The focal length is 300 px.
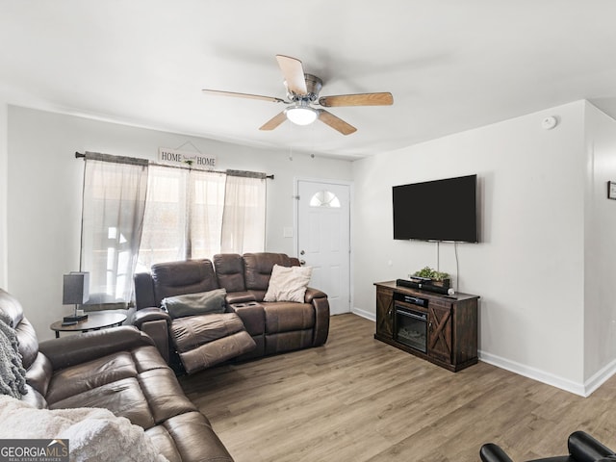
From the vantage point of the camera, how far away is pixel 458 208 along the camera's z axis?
11.1 ft

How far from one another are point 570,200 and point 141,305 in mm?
4218

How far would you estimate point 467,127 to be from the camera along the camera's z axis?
133 inches

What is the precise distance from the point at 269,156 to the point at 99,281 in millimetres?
2611

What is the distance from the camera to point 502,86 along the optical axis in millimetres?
2402

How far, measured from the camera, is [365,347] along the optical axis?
3.62 metres

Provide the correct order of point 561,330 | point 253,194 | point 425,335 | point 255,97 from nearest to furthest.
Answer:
1. point 255,97
2. point 561,330
3. point 425,335
4. point 253,194

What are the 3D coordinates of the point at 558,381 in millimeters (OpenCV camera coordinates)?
(2249, 1351, 2721)

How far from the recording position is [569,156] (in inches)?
105

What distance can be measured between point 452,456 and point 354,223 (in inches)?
141

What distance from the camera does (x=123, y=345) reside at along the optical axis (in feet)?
7.52

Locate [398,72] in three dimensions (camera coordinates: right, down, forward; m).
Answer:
(0.66, -1.16, 2.21)

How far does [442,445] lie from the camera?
6.48ft

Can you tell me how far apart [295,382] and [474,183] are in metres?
2.72

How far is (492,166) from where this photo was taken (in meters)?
3.22

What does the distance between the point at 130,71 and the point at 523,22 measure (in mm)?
2542

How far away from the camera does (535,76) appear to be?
2240mm

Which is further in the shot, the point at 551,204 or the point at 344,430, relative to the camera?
the point at 551,204

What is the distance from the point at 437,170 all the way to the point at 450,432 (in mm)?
2806

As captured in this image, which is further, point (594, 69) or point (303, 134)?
point (303, 134)

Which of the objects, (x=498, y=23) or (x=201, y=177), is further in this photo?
(x=201, y=177)

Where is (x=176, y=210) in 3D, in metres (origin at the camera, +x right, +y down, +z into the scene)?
(-1.60, -0.25, 3.70)

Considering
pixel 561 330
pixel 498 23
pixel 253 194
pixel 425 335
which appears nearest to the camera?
pixel 498 23
